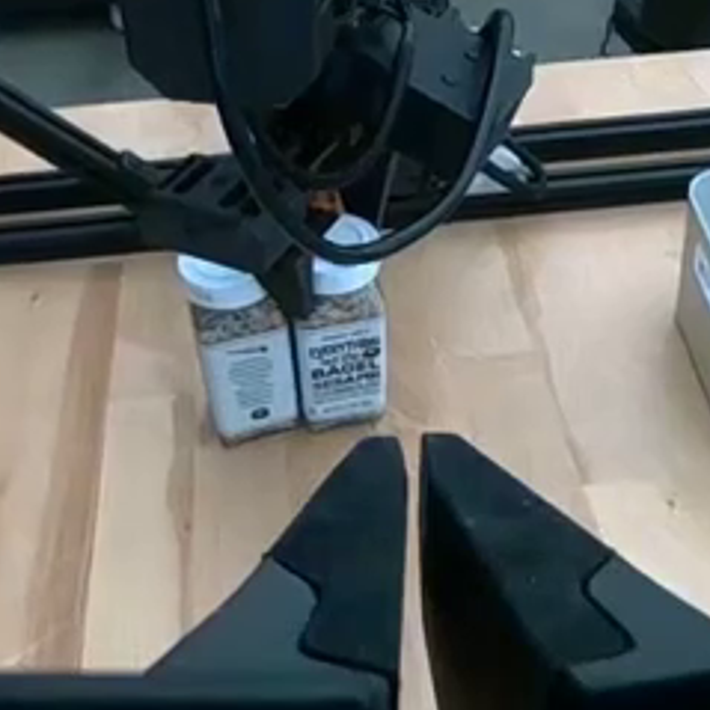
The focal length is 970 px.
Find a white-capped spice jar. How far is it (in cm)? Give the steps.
Location: (239, 325)
Edges: (199, 351), (286, 331)
Size in pixels = √((286 - 199)² + (351 - 331)²) = 89 px
Physical size ≈ 4.1 cm
Distance = focal length · physical size / size in pixels = 970 · 4.1 / 89 = 44.7 cm
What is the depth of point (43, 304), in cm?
58.2
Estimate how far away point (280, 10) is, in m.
0.266
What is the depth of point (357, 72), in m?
0.348
